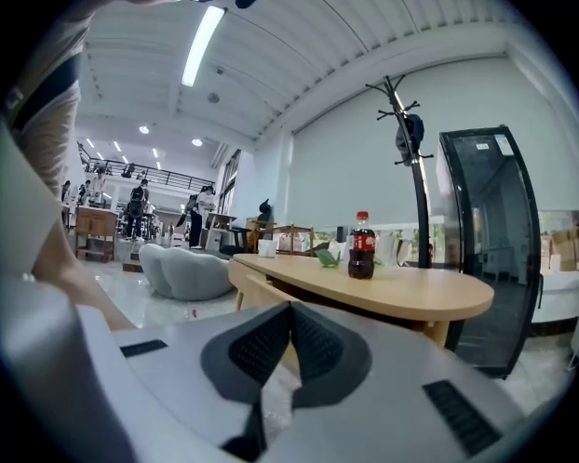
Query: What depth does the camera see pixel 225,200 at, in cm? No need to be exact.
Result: 606
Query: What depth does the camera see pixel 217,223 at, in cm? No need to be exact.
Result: 286
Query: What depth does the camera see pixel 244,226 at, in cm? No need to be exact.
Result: 297
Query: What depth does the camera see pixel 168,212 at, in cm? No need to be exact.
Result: 607
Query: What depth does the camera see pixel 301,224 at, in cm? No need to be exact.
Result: 192
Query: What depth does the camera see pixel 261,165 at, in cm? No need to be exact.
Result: 275
